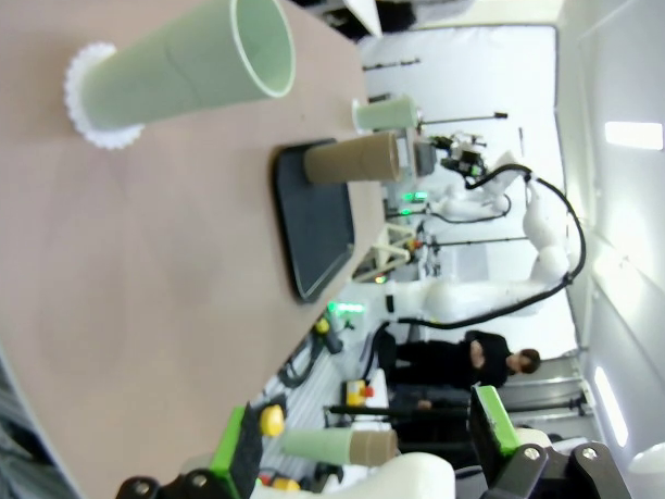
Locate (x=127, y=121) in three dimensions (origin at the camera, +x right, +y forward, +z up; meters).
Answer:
(-0.162, 0.273, 0.103)

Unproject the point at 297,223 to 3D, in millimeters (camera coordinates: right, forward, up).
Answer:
(-56, 630, 42)

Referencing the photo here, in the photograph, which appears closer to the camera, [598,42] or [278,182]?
[278,182]

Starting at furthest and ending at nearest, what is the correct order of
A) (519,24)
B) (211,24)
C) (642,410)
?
(519,24) > (642,410) > (211,24)

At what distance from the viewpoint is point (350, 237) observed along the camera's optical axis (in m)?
0.872

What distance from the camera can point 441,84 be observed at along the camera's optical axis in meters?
3.387

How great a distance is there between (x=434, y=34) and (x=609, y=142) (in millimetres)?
1894

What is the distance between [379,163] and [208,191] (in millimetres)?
248

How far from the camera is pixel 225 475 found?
89 millimetres

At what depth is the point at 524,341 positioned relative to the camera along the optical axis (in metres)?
3.906

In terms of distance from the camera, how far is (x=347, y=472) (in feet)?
3.367

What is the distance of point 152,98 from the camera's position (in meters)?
0.243

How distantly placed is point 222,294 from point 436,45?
3.673 meters

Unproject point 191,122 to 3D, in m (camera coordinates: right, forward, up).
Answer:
(-0.157, 0.408, 0.143)

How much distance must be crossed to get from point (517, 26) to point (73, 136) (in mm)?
4086

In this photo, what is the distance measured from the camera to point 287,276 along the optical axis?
61.6cm

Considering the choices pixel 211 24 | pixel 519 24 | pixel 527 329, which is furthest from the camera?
pixel 527 329

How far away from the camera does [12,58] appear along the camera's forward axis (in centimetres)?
19.8

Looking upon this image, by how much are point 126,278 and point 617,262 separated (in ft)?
12.285

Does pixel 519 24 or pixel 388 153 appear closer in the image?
pixel 388 153

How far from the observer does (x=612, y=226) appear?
2.931 meters

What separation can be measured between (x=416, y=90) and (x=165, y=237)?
139.14 inches

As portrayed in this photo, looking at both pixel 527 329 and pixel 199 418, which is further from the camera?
pixel 527 329
